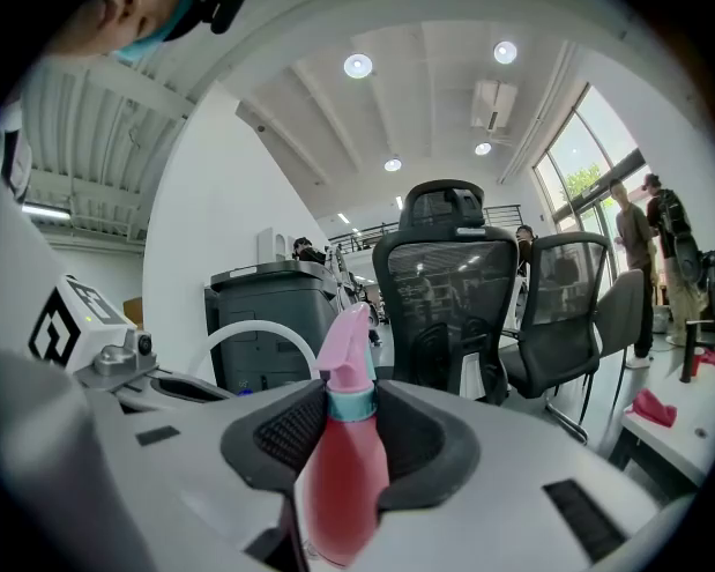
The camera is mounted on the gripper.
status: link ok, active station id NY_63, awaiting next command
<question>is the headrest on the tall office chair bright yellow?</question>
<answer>no, it's black</answer>
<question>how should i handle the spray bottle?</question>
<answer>keep it upright and avoid squeezing the trigger</answer>
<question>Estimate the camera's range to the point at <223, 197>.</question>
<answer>146 centimeters</answer>
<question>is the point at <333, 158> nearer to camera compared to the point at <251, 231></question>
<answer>no</answer>
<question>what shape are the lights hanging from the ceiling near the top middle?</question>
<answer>they look round, like glowing discs.</answer>
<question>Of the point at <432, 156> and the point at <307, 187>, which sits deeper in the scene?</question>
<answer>the point at <307, 187></answer>
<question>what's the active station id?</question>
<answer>the active station id is NY_63.</answer>
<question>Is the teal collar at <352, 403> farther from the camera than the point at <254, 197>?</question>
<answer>no</answer>
